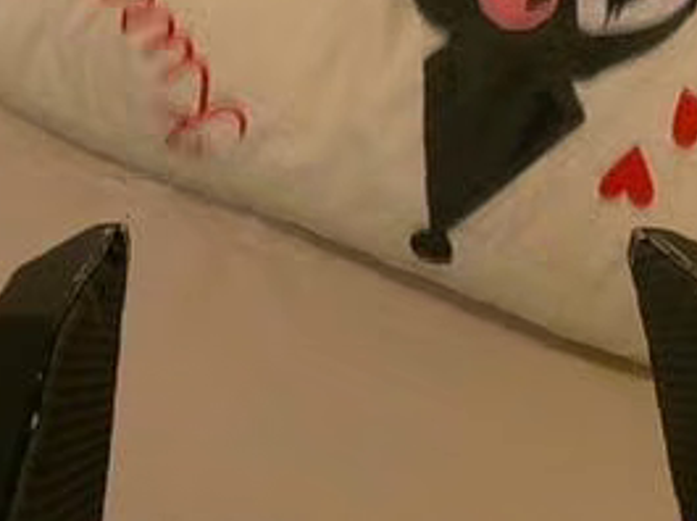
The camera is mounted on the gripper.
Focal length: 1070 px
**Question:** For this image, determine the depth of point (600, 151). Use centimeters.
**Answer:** About 40.6 centimeters.

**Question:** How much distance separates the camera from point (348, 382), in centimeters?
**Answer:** About 45.6 centimeters.

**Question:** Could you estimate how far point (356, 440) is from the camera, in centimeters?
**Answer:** About 44.6 centimeters.

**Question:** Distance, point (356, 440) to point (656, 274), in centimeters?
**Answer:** About 34.1 centimeters.

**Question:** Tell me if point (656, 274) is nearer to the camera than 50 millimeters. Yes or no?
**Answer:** No.

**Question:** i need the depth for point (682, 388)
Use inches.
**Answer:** About 4.2 inches.

